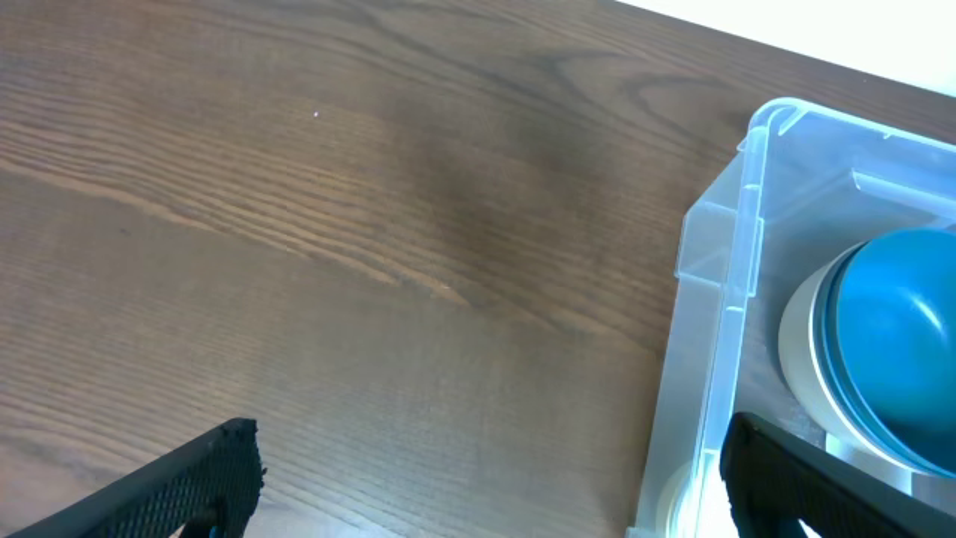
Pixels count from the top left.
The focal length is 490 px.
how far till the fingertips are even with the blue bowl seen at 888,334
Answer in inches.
To be level with the blue bowl seen at 888,334, the gripper must still advance 9.8 inches.

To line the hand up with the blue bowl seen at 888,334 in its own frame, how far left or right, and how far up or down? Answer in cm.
Aligning the claw with the blue bowl seen at 888,334 in gripper coordinates takes 32.2 centimetres to the right and 14.0 centimetres down.

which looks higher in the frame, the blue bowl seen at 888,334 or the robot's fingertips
The blue bowl seen at 888,334 is higher in the frame.

